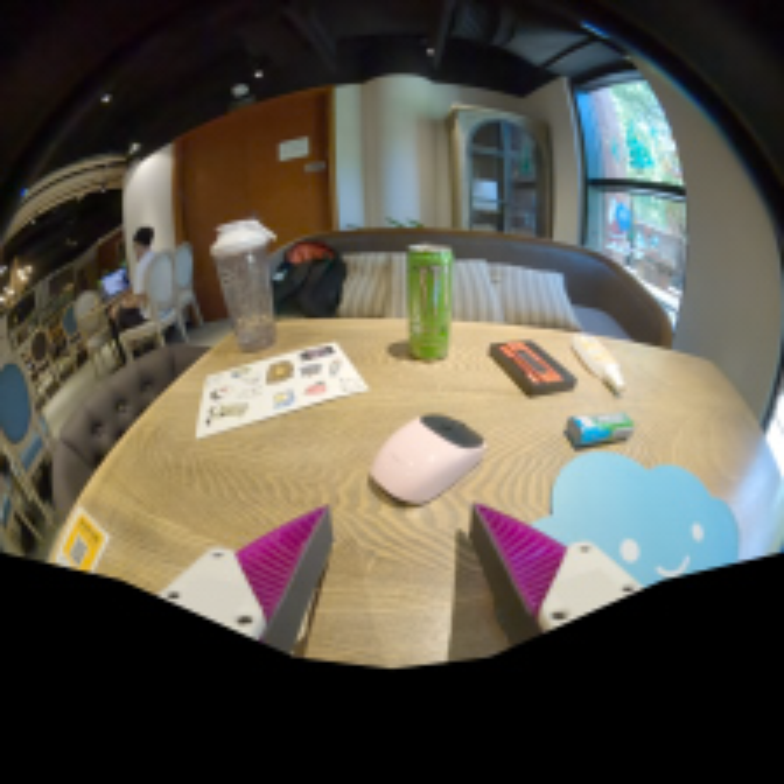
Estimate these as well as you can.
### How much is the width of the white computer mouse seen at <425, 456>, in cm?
6 cm

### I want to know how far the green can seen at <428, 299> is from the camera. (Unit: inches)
14 in

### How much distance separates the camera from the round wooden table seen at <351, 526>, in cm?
21 cm

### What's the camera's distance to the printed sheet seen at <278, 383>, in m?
0.38 m

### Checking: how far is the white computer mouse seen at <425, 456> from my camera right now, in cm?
23 cm

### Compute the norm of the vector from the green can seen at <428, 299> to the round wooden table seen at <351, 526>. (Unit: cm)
28 cm

